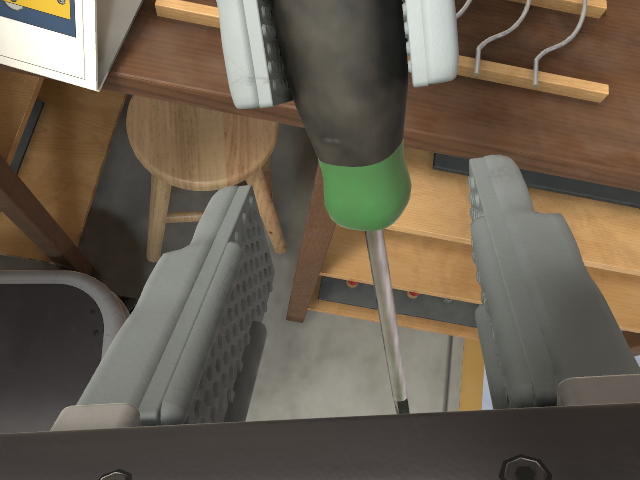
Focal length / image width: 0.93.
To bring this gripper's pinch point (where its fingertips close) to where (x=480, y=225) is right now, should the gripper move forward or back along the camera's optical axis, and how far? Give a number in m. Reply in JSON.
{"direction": "back", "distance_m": 0.037}

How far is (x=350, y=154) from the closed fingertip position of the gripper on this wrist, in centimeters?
2.0

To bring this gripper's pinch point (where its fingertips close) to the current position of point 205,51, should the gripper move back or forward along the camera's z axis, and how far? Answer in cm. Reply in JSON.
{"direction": "forward", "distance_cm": 34.0}

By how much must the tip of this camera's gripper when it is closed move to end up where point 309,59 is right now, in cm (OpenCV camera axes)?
(-1.4, -3.9, -0.8)

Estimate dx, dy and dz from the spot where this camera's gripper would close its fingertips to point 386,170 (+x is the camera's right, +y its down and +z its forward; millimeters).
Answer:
(7, -14, 13)

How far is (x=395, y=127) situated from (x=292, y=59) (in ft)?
0.109

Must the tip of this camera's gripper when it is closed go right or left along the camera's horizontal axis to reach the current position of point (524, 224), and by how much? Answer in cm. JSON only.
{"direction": "right", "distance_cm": 2.7}

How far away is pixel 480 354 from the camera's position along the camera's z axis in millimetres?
1248

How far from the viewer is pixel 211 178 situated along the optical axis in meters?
0.979

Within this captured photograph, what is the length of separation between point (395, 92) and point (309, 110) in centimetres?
2.3

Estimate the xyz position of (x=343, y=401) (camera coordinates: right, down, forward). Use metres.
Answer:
(0.047, 0.321, 1.189)

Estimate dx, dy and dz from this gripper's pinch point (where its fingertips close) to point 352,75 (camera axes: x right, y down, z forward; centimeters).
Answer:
(-0.4, -3.4, -0.9)

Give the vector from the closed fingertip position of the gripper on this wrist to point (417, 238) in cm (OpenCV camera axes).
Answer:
(14.6, 0.3, 81.5)

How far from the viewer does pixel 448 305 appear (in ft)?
3.826

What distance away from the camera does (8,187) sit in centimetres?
80.9

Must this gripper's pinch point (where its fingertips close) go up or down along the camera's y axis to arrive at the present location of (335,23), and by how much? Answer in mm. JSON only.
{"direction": "up", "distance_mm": 44}

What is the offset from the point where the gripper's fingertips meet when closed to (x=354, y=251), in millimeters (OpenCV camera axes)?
(43, 23, 796)

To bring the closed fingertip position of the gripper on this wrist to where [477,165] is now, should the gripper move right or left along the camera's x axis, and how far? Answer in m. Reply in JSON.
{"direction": "right", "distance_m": 0.025}

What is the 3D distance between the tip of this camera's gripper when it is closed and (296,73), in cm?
4.1

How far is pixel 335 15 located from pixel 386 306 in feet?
0.339
